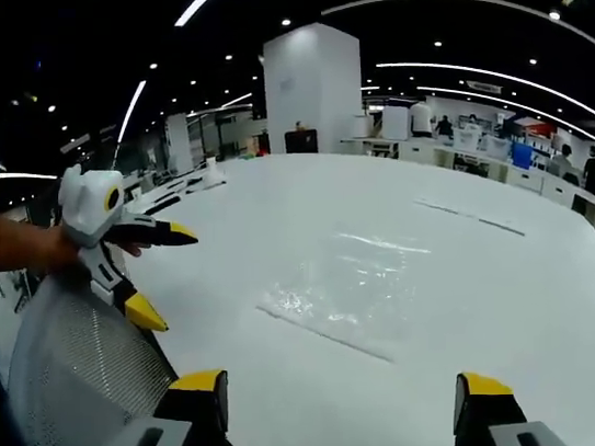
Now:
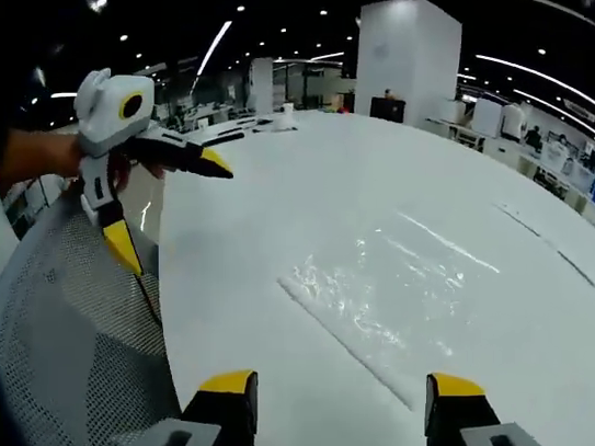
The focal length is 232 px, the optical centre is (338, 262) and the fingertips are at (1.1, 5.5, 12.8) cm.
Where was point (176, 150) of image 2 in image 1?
[148, 229]
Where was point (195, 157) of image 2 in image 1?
[165, 232]
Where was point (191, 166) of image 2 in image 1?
[162, 240]
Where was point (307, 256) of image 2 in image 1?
[274, 284]
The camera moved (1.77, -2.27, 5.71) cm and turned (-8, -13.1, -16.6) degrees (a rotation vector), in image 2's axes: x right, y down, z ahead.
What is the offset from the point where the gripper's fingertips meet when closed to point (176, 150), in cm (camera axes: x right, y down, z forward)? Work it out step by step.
Match in image 1: (148, 229)
Lens distortion: too large to triangulate
Depth ~ 17.9 cm
Right of the camera ~ -17.1 cm
Down from the camera ~ -11.9 cm
Offset = (right, down, depth) - fingertips = (-17.1, -11.9, 17.9) - (1.1, 5.5, 12.8) = (-18.2, -17.4, 5.1) cm
Between the fingers? no
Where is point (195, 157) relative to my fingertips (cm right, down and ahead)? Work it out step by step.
Match in image 1: (165, 232)
Lens distortion: too large to triangulate
Depth ~ 19.5 cm
Right of the camera ~ -15.4 cm
Down from the camera ~ -11.3 cm
Offset = (right, down, depth) - fingertips = (-15.4, -11.3, 19.5) - (1.1, 5.5, 12.8) = (-16.5, -16.8, 6.7) cm
Between the fingers? no
